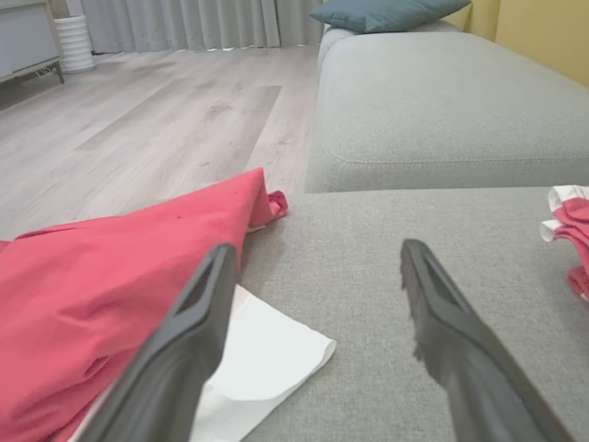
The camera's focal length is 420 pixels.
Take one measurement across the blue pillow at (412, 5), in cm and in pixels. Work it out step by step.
True span ≈ 64.5 cm
Endpoints: (310, 15), (469, 0)
Apparent span = sqrt((469 - 310)^2 + (15 - 0)^2) = 160 px
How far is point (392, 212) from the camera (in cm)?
39.1
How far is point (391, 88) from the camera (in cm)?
79.0
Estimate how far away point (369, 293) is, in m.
0.287
